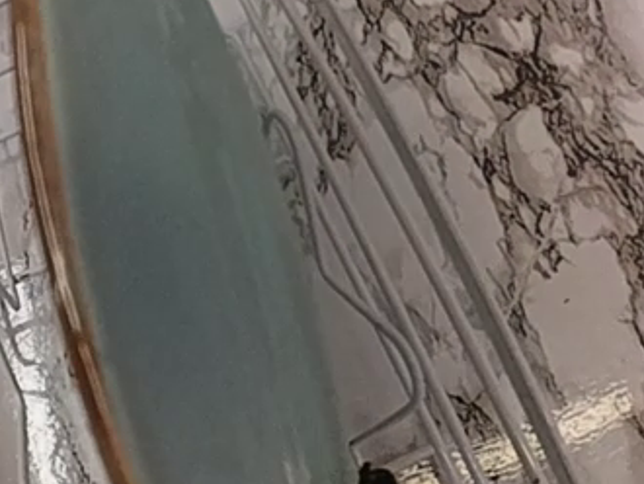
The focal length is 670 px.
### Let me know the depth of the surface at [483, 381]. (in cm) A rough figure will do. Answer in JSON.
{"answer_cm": 23}

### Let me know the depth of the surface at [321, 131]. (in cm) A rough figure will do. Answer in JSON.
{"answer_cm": 26}

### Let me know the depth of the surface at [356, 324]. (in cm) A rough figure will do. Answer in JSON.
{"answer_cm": 23}

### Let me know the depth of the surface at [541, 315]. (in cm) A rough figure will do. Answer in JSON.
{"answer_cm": 23}

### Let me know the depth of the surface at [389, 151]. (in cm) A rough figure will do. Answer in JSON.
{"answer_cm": 25}

